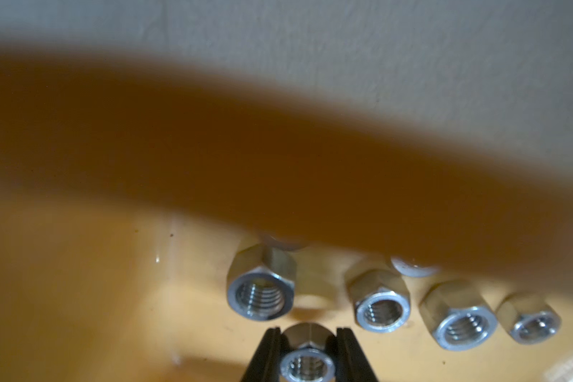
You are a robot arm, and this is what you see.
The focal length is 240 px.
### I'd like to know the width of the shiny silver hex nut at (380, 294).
2.1 cm

